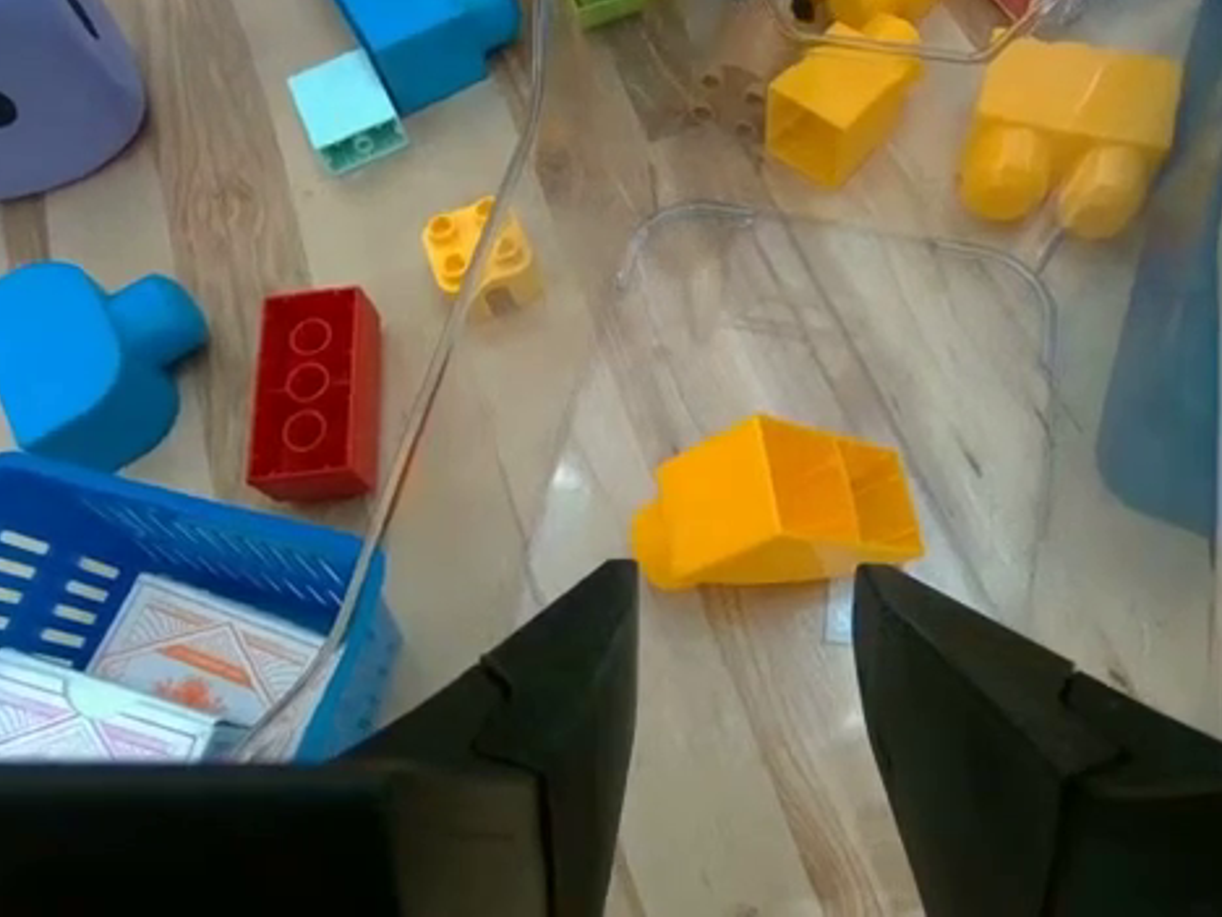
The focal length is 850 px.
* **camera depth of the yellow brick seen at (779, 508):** 19.9 centimeters
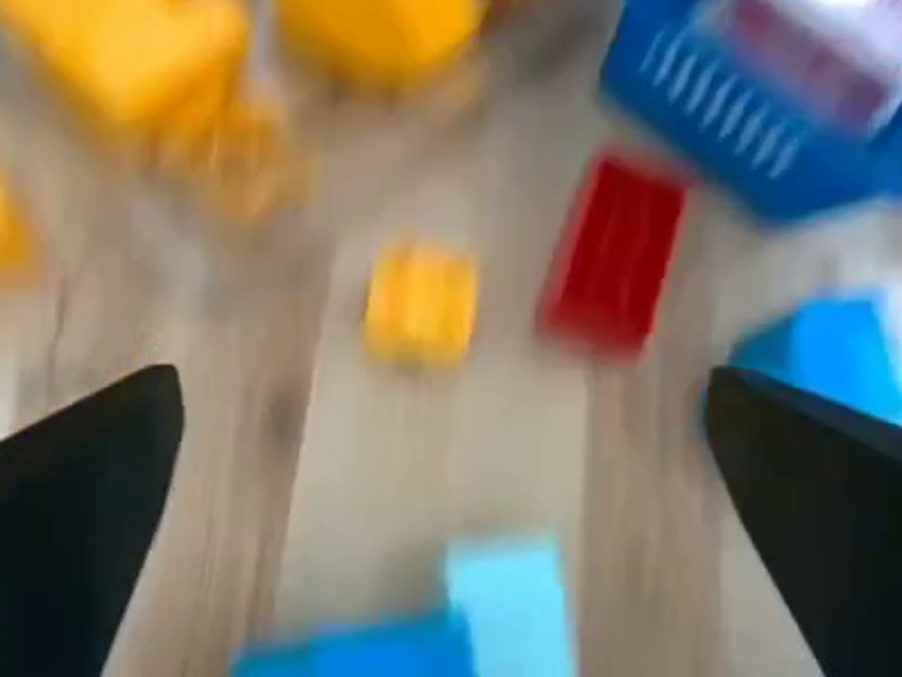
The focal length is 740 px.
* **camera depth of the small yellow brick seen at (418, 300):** 22.0 centimeters
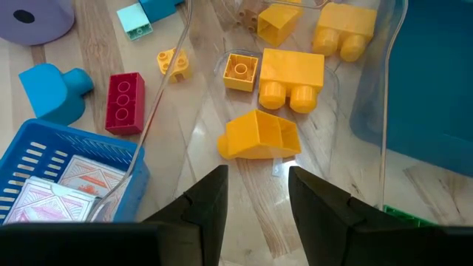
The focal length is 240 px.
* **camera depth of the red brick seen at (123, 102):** 25.9 centimeters
